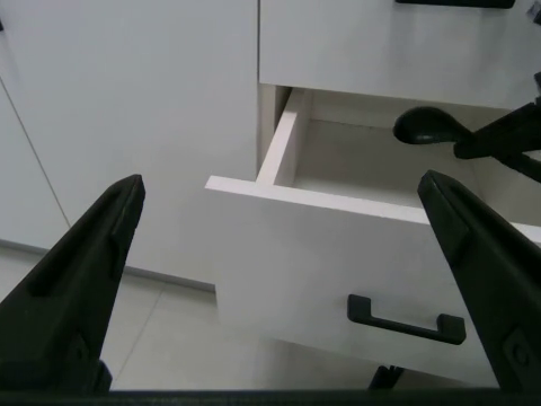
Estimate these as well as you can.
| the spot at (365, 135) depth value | 66.0 cm |
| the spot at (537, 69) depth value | 38.4 cm |
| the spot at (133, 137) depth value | 53.3 cm |
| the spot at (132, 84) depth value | 48.0 cm |
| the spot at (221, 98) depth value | 46.8 cm |
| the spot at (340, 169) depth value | 60.0 cm |
